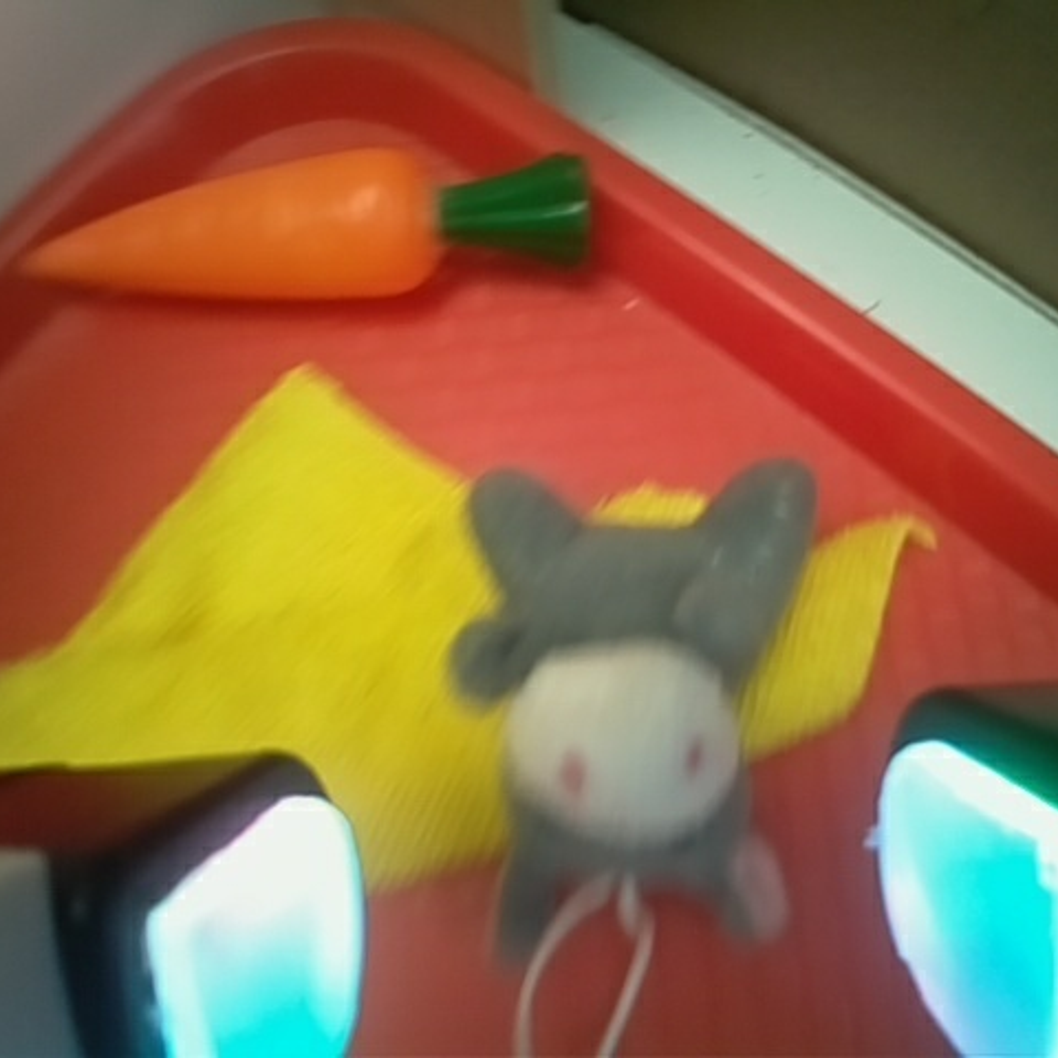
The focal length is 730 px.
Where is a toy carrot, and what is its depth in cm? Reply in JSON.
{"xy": [349, 221], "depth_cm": 13.9}
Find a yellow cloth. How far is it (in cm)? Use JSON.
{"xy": [287, 616], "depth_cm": 13.4}
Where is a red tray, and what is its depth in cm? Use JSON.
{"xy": [677, 362], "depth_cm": 15.6}
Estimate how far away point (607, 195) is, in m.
0.147
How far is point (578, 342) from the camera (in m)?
0.157
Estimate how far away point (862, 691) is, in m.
0.138
